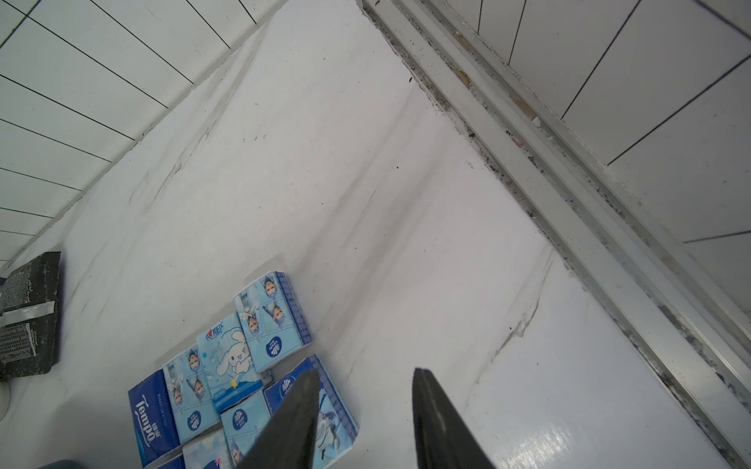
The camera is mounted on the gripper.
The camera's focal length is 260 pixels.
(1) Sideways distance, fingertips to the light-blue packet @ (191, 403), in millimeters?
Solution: 169 mm left.
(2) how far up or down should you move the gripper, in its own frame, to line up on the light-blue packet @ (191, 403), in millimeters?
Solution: 163 mm down.
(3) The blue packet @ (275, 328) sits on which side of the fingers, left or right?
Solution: Left.
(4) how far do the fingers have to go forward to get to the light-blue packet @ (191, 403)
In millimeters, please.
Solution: Roughly 96 mm.
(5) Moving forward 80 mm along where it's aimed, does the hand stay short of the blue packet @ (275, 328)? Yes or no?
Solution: Yes.
